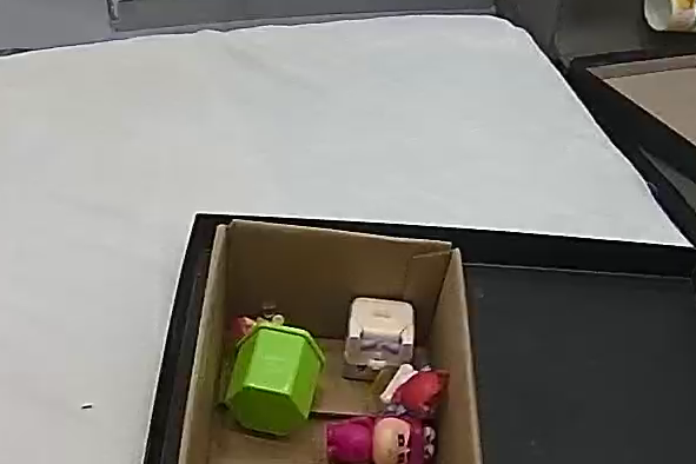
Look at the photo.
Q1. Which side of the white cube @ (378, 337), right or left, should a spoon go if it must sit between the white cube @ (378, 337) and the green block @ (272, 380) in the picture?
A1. Left

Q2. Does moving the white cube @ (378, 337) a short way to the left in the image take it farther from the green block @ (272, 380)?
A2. No

